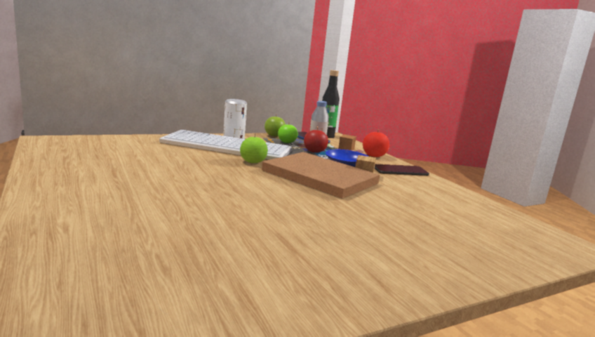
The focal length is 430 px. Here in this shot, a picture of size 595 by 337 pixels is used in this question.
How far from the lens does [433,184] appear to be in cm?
111.7

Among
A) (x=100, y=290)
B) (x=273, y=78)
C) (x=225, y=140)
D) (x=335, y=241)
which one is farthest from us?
(x=273, y=78)

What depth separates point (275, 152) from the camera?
1210 millimetres

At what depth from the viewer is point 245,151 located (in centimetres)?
110.4

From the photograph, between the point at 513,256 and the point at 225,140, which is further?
the point at 225,140

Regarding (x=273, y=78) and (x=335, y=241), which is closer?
(x=335, y=241)

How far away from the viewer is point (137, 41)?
4.906ft

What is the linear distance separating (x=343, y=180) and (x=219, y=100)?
0.865 meters

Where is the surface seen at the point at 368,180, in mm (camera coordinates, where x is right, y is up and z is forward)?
(169, -27, 1025)

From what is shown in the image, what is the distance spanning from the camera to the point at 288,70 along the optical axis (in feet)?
5.874

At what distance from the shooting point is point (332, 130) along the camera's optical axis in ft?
4.966

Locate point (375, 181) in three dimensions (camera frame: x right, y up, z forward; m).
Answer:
(0.191, -0.032, 1.058)

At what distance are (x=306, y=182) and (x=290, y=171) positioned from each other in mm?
54

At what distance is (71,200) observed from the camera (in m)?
0.796

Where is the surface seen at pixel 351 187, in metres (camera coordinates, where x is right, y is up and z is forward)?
(0.122, -0.043, 0.968)

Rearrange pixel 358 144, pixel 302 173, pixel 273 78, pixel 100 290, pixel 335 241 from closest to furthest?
pixel 100 290, pixel 335 241, pixel 302 173, pixel 358 144, pixel 273 78

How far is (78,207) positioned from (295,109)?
3.940 ft

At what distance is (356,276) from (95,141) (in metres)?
0.872

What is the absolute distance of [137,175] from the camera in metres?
0.962

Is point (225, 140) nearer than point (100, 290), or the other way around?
point (100, 290)

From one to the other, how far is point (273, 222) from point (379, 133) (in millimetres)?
625

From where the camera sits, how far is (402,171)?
1177 mm

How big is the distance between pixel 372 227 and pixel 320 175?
23.0 centimetres
